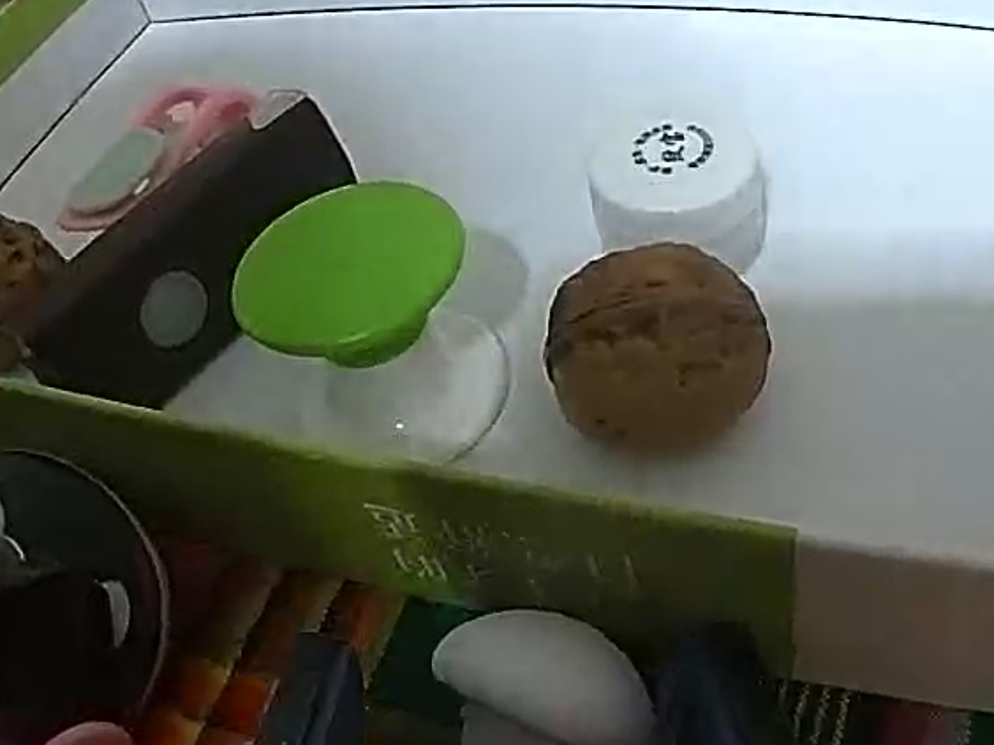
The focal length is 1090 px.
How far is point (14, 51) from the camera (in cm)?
23.9
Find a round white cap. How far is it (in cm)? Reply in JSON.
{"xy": [681, 178], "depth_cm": 16.1}
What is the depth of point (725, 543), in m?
0.10
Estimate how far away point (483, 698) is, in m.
0.12
